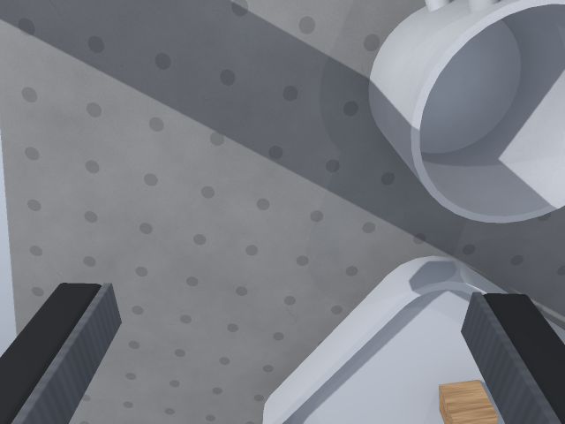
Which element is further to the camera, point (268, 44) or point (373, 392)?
point (373, 392)

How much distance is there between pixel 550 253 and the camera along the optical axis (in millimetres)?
258

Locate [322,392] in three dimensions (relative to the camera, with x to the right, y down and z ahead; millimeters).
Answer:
(32, 142, 314)

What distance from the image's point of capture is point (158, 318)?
285 millimetres

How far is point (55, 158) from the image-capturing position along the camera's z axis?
0.757 feet

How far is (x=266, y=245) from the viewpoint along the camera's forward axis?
0.842 feet

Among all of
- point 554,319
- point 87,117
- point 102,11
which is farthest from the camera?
point 554,319

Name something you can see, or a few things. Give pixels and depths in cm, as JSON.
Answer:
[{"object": "mug", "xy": [478, 104], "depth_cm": 21.2}, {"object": "tray", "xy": [393, 355], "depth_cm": 29.6}, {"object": "block", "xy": [465, 404], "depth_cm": 29.1}]

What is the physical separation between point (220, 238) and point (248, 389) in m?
0.14

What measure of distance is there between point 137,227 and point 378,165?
15.2 centimetres

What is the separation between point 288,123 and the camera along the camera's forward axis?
0.22m

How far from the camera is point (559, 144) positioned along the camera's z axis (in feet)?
0.56

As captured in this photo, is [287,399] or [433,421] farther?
[433,421]

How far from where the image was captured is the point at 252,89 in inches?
8.38

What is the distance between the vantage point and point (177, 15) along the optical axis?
197 mm

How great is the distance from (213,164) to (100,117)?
0.217 feet

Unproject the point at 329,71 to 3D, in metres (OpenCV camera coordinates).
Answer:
(0.025, -0.073, 0.209)

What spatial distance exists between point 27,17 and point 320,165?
0.17 metres
